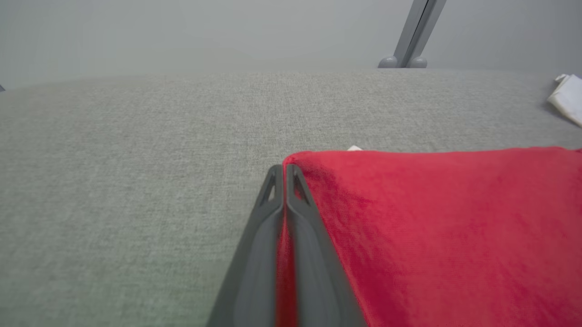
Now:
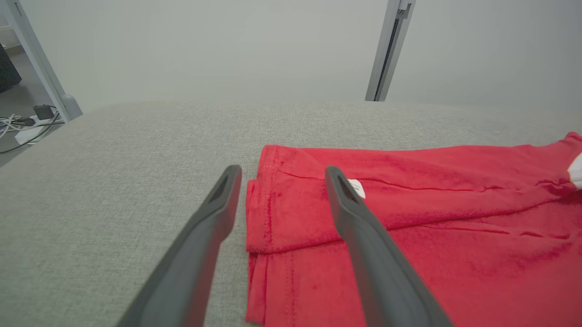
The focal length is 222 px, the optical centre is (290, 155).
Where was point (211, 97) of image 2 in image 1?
[176, 57]
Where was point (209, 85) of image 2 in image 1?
[170, 39]
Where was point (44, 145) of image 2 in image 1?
out of view
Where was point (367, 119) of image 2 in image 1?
[473, 135]
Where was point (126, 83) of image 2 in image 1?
[51, 41]
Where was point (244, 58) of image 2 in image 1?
out of view
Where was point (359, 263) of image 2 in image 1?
on the gripper
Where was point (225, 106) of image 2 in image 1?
[175, 99]
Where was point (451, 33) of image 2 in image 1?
out of view
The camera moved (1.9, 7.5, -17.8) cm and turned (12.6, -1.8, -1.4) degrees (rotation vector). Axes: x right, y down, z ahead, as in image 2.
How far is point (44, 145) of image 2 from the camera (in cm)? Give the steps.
Match in image 1: out of view, so can't triangulate
Estimated depth ≈ 28.4 cm
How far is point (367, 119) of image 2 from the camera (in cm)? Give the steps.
Match in image 1: (473, 135)
Lens distortion: small
With the camera's turn undone = (473, 135) rotated by (-12.6, 1.8, 1.4) degrees = (486, 189)
Shift in x = 486 − 367 = 119 px
Pixels from centre = 486 − 290 = 196 px
Depth = (focal length × move right − pixels from centre × move ahead) ÷ shift = (222 × 1.9 − 196 × (-17.8)) ÷ 119 = (421.8 − (-3488.8)) ÷ 119 = 3910.6 ÷ 119 = 32.9 cm
